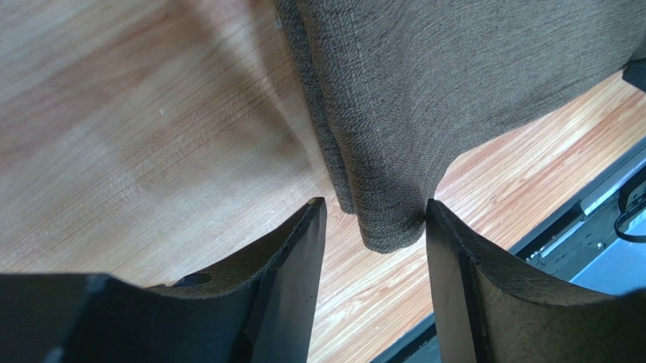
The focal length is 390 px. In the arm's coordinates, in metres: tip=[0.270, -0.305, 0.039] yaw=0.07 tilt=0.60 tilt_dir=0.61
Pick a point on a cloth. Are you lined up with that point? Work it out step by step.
Cloth: pixel (452, 37)
Going straight down, the gripper lands at: (375, 209)
Offset right in the image ≈ 0.048 m
Offset up in the image ≈ 0.054 m
Image right, in the arm's axes = (cos(yaw), sin(yaw)) = (cos(0.07), sin(0.07)) = (0.998, 0.070)
Image up, in the arm's axes = (-sin(yaw), cos(yaw)) = (-0.070, 0.998)
Move = offset right × image right + offset up × image up = 0.048 × (0.998, 0.070) + 0.054 × (-0.070, 0.998) = (0.044, 0.057) m
Goal = tip + move = (0.270, -0.305) + (0.044, 0.057) = (0.314, -0.248) m
Length of the move = √(0.044² + 0.057²) = 0.072 m
Lined up (within 0.02 m)? 0.072 ≥ 0.02, so no
